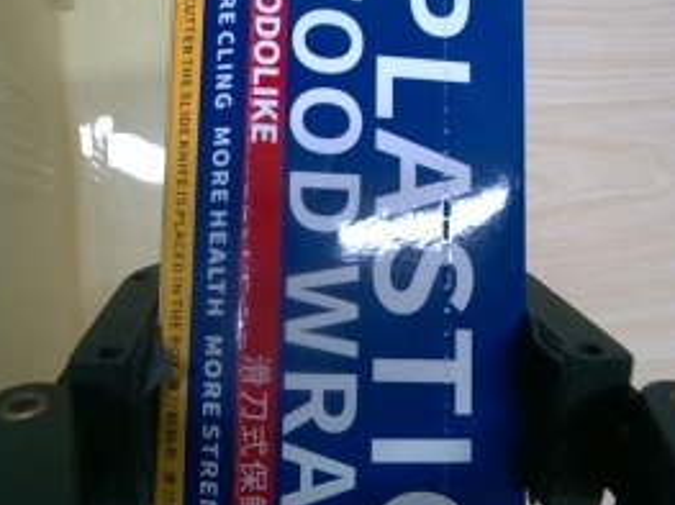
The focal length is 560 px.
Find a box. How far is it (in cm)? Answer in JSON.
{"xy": [342, 298], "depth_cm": 8.2}
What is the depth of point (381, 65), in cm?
8.5
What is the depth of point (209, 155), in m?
0.083
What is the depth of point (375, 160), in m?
0.084
